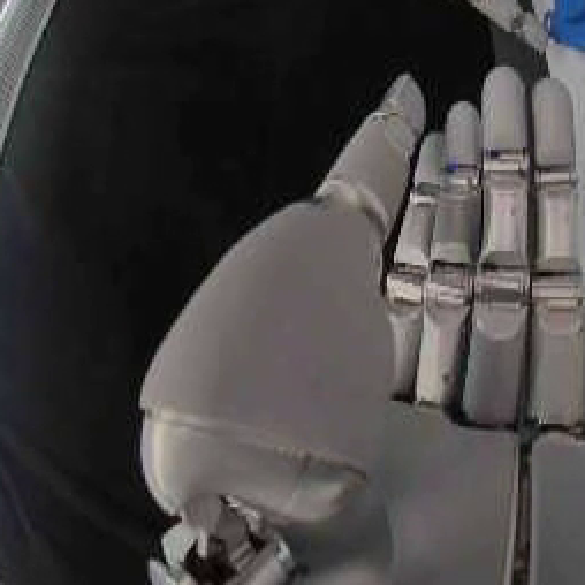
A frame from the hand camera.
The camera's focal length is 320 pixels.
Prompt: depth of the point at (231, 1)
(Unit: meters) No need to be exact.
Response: 0.71 meters

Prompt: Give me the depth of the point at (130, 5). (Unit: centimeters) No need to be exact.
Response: 83 centimeters

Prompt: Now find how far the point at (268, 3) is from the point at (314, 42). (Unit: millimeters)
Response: 195 millimeters

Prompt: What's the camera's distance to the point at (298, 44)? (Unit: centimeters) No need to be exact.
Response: 61 centimeters

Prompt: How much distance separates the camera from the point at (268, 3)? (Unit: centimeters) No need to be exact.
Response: 66 centimeters

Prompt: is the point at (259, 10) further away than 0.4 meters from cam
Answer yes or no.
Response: yes

